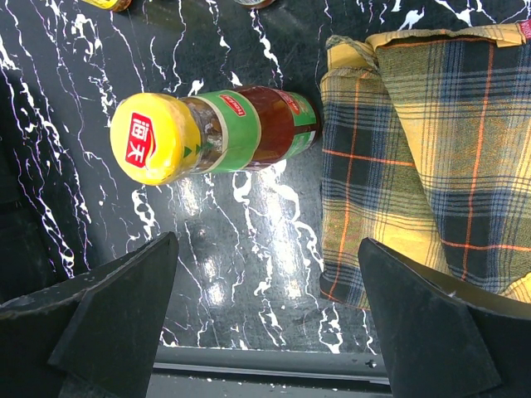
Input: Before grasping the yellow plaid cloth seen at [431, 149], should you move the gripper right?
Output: yes
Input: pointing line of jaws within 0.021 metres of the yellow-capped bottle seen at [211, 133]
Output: no
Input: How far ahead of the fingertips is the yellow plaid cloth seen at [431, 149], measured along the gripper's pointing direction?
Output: 0.080 metres
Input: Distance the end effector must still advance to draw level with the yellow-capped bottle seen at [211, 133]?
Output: 0.022 metres
